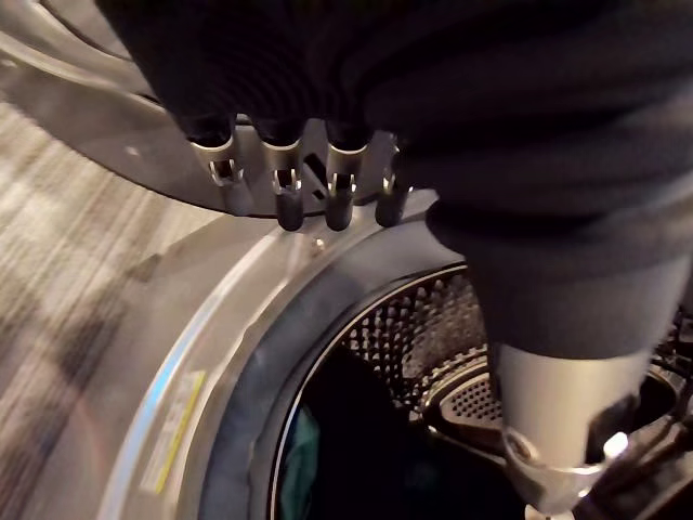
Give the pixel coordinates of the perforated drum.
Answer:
(421,330)

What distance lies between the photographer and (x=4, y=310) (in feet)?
1.11

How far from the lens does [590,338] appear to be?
6.6 cm

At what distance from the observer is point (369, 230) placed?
0.22 meters

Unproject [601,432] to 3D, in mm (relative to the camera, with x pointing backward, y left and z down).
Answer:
(-80, -60, 40)

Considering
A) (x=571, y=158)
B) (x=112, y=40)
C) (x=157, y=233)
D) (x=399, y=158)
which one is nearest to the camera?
(x=571, y=158)

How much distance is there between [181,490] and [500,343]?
22.1 centimetres

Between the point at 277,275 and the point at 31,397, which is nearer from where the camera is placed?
the point at 277,275

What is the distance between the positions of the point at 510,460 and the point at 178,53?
136 mm

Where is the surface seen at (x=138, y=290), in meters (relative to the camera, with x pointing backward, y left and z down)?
(-0.440, 0.293, 0.028)

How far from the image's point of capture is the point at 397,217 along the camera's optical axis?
161 mm

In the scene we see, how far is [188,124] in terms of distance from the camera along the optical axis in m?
0.10

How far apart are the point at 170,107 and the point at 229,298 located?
6.93 inches

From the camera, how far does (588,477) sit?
8.9 cm

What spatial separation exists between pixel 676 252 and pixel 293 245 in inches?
8.00

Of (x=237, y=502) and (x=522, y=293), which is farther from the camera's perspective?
(x=237, y=502)

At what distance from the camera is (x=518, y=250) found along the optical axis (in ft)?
0.18

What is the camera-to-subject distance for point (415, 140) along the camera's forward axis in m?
0.07
